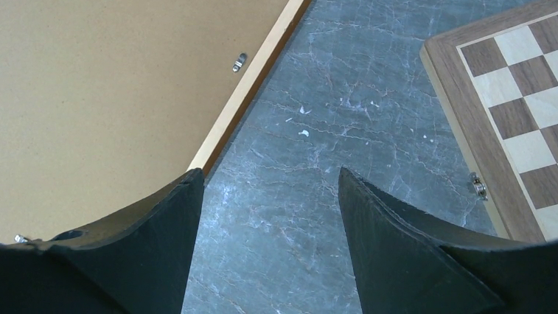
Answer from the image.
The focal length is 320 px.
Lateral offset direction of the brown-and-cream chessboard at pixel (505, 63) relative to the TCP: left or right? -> right
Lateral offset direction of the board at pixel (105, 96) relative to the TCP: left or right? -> left
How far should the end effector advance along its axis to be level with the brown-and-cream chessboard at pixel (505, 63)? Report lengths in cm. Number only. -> 15.1
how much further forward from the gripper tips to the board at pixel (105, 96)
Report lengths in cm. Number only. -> 16.8
